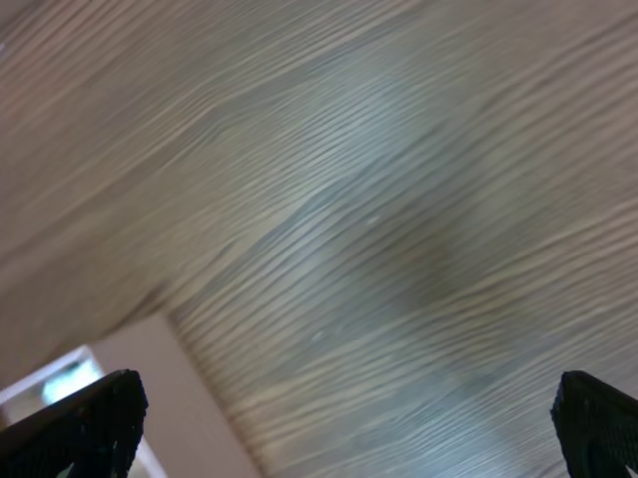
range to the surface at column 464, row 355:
34.4 centimetres
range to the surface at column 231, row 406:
37.8 centimetres
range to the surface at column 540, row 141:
32.0 centimetres
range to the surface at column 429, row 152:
33.4 centimetres
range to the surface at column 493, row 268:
33.4 centimetres
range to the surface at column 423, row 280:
34.4 centimetres
